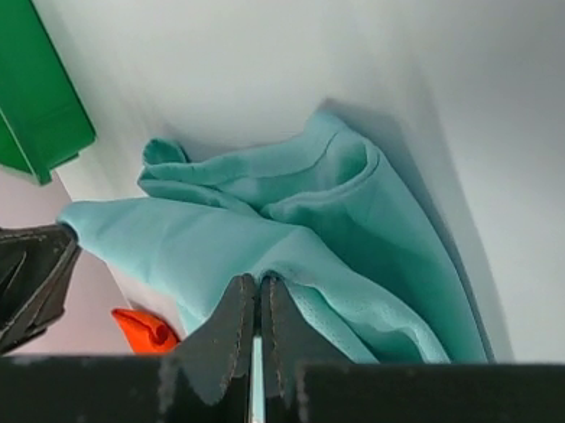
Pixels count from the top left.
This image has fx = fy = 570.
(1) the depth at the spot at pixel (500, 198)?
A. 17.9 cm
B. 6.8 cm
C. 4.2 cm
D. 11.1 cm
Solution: A
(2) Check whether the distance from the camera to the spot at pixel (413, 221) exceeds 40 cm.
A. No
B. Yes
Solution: A
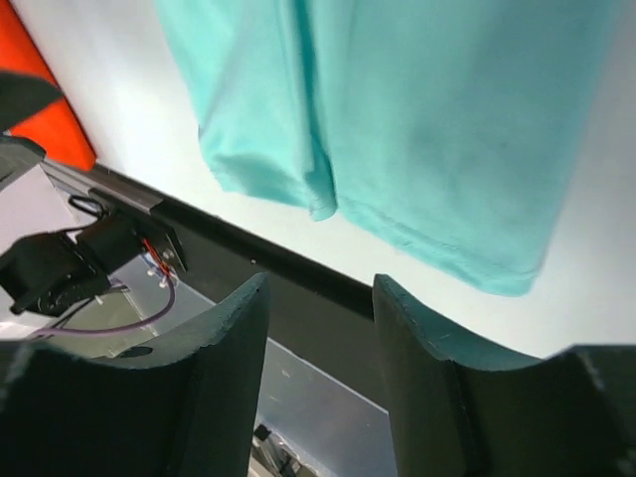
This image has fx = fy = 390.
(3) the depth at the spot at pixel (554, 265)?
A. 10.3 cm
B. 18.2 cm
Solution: B
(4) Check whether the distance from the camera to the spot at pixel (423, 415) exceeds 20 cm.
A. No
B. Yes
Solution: A
